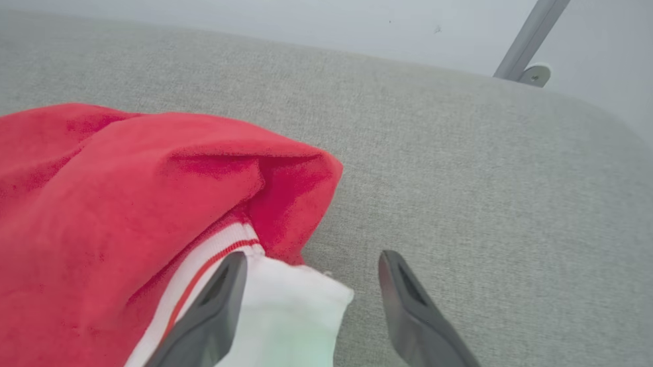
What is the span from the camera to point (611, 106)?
0.60 meters

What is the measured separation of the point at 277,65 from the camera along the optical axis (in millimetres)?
318

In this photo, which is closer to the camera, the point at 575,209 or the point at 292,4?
the point at 575,209

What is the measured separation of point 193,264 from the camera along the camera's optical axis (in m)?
0.12

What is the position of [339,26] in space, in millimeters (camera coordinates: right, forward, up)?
(17, 479, 221)

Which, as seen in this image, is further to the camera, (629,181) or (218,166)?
(629,181)

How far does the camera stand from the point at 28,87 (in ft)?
0.87

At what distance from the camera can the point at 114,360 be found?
14.0 centimetres

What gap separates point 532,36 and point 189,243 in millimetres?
560

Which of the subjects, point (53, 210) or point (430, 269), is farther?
point (430, 269)

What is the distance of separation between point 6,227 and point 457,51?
1.755ft

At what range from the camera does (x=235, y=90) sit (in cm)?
28.7

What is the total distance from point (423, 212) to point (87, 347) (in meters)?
0.21

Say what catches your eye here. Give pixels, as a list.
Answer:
- white sleeve [285,343]

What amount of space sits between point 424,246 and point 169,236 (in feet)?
0.54

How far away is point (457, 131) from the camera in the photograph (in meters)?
0.30

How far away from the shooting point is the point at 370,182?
9.83 inches

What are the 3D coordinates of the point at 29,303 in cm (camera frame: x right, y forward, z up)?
(-14.0, 14.0, -5.6)
